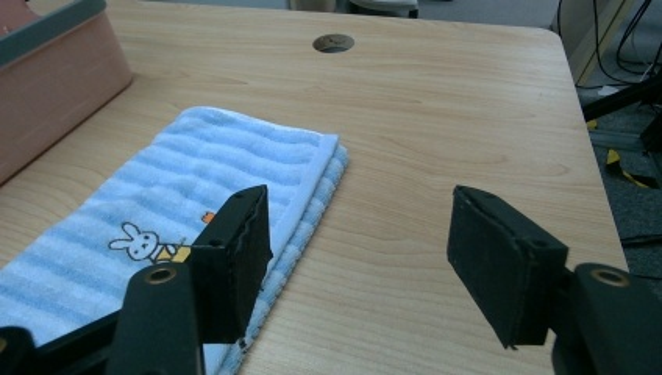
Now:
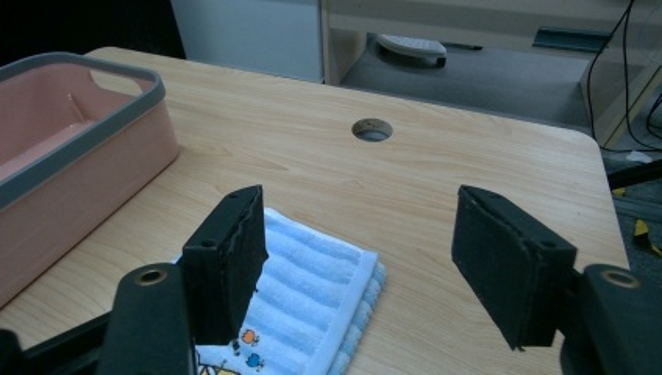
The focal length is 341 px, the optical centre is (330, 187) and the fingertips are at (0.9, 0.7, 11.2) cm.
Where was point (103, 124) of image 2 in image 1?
[33, 27]
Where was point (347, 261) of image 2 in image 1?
[307, 144]
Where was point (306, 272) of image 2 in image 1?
[267, 160]
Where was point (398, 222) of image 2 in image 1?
[362, 116]
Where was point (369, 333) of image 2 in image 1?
[333, 208]
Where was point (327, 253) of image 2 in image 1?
[287, 142]
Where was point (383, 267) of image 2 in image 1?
[344, 149]
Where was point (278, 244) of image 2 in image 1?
[237, 139]
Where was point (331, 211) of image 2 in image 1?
[293, 113]
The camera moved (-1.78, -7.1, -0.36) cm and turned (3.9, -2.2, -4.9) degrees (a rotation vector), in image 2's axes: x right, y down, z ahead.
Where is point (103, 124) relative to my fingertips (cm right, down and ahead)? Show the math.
Same point in image 1: (33, 27)
Lens distortion: small
With the camera's turn undone = (33, 27) rotated by (-3.9, 2.2, 4.9) degrees = (76, 36)
Parallax in y = 36 − 124 = -88 px
Pixels from centre = 36 − 187 = -151 px
Depth = (focal length × move down − pixels from centre × move ahead) / parallax = (341 × (-7.1) − (-151) × (-0.36)) / (-88) = (-2421.1 − 54.36) / (-88) = -2475.46 / (-88) = 28.1 cm
Right of the camera ≈ -18.9 cm
Down from the camera ≈ -5.2 cm
From the fingertips = (right, down, depth) − fingertips = (-18.9, -5.2, 28.1) − (0.9, 0.7, 11.2) = (-19.8, -5.9, 16.9) cm
Between the fingers? no
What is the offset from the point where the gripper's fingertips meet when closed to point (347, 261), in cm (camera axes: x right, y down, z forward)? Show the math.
Same point in image 1: (307, 144)
Lens distortion: small
With the camera's turn undone = (307, 144) rotated by (-3.9, 2.2, 4.9) degrees = (323, 166)
Parallax in y = 166 − 261 = -95 px
Pixels from centre = 166 − 187 = -21 px
Depth = (focal length × move down − pixels from centre × move ahead) / parallax = (341 × (-7.1) − (-21) × (-0.36)) / (-95) = (-2421.1 − 7.56) / (-95) = -2428.66 / (-95) = 25.6 cm
Right of the camera = (x − centre x) × depth / focal length = (347 − 330) × 25.6 / 341 = 1.3 cm
Down from the camera = (y − centre y) × depth / focal length = (261 − 187) × 25.6 / 341 = 5.6 cm
From the fingertips = (right, down, depth) − fingertips = (1.3, 5.6, 25.6) − (0.9, 0.7, 11.2) = (0.4, 4.9, 14.4) cm
Between the fingers? no
